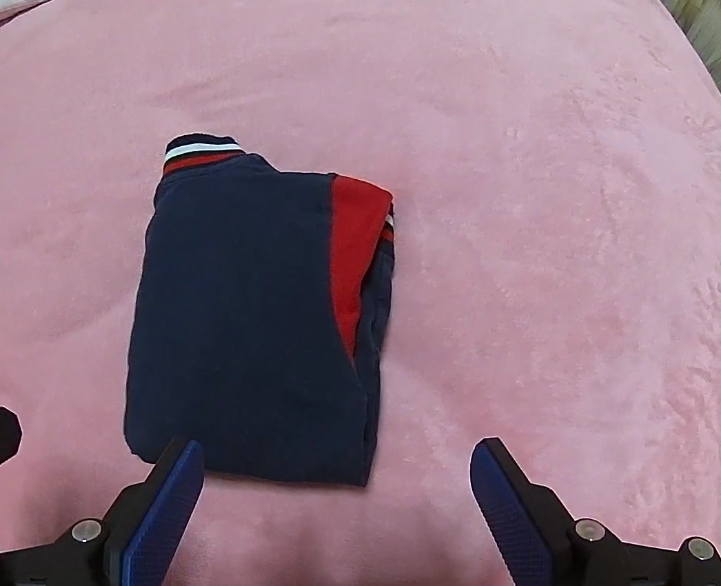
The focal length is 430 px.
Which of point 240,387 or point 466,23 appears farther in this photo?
point 466,23

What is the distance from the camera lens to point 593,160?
17.5cm

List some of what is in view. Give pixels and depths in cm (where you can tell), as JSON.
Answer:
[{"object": "navy jacket", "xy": [244, 319], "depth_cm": 13.4}, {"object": "pink blanket", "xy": [561, 209]}, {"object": "red panel", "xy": [358, 236]}]

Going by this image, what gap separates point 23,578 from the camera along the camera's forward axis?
0.042 metres

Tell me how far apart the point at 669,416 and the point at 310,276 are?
0.152m

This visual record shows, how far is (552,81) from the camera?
0.194m

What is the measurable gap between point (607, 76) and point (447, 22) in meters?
0.102

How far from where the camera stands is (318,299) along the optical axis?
0.138 meters

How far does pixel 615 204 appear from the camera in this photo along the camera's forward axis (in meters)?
0.167

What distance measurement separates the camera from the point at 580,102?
19.0 cm

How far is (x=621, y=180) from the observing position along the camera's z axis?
0.566 feet

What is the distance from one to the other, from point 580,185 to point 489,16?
131 millimetres

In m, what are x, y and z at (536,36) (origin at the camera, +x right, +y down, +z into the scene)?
(0.111, -0.159, 0.209)

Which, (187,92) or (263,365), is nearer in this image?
(263,365)

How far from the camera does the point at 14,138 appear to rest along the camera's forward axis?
0.611 ft

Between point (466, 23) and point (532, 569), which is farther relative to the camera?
point (466, 23)

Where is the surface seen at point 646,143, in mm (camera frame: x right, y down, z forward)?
(158, -85, 183)
